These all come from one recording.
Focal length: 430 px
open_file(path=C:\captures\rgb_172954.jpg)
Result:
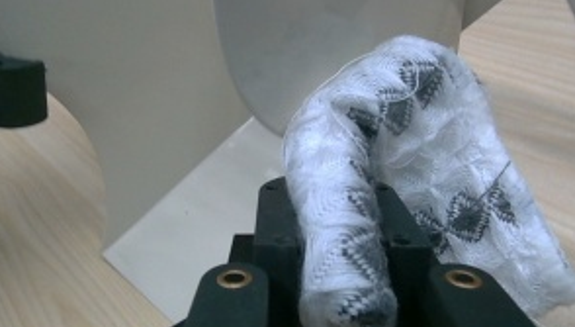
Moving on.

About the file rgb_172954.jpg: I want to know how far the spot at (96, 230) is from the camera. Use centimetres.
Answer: About 20.9 cm from the camera.
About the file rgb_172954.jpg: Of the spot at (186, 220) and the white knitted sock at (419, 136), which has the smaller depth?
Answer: The white knitted sock at (419, 136) sits closer.
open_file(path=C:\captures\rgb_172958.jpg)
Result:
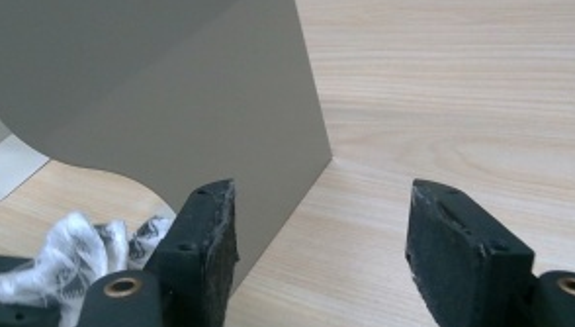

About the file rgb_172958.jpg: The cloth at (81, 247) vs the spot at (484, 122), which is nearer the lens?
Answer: The cloth at (81, 247), I think.
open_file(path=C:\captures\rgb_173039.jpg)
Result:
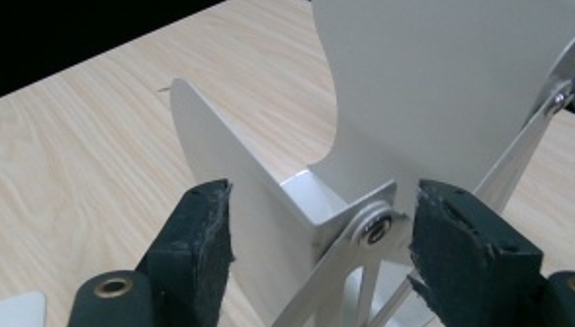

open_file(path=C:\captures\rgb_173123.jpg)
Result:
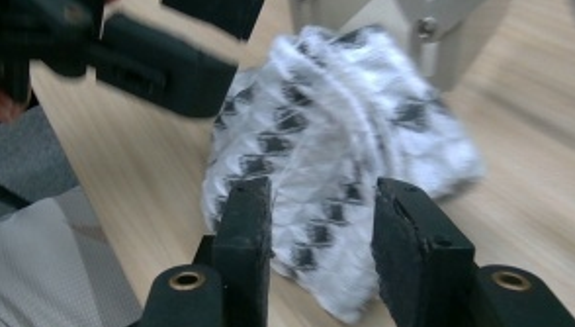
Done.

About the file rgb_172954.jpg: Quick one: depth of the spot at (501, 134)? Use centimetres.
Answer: Depth: 20.1 cm.
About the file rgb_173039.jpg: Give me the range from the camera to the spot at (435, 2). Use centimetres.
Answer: About 18.0 cm from the camera.
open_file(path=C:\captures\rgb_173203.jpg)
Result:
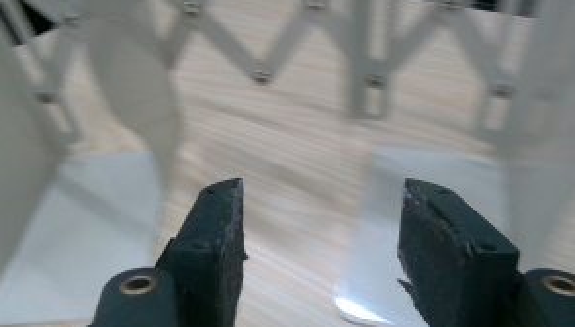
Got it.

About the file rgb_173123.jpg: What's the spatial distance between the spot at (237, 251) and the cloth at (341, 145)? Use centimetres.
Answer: It comes to 10.2 cm.
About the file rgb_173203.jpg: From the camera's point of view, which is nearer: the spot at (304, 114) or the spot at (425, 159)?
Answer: That's the spot at (425, 159).
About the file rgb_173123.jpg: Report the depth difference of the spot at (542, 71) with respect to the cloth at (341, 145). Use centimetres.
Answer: About 6.4 cm further away.
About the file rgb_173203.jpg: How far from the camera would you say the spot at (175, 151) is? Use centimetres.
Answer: 31.7 cm, roughly.
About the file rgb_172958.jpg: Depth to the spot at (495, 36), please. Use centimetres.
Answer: Roughly 33.0 cm from the viewpoint.
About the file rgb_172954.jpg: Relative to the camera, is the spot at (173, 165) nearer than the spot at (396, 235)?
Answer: no
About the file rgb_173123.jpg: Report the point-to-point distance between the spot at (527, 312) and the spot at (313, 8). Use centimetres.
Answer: 20.2 cm
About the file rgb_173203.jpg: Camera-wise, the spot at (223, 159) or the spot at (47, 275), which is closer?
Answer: The spot at (47, 275), it seems.
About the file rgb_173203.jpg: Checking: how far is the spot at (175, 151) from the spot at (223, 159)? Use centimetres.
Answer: roughly 4.0 cm
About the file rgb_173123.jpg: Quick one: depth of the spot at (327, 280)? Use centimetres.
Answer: Somewhere near 16.2 cm.
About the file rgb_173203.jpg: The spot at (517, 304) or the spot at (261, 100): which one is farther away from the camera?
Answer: The more distant is the spot at (261, 100).
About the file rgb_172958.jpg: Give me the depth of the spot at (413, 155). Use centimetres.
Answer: About 25.3 cm.
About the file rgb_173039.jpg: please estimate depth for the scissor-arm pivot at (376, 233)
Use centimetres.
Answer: It's about 9.2 cm away.
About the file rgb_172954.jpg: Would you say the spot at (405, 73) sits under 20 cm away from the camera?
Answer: yes
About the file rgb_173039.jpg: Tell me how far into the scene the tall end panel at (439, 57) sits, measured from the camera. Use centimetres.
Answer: Around 18.9 cm.
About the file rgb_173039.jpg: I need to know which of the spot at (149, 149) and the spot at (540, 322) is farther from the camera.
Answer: Farther: the spot at (149, 149)
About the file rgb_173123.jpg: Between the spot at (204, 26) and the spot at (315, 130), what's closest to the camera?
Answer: The spot at (315, 130) is the nearer one.
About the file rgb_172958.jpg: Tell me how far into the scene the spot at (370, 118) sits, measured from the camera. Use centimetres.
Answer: 29.0 cm or so.
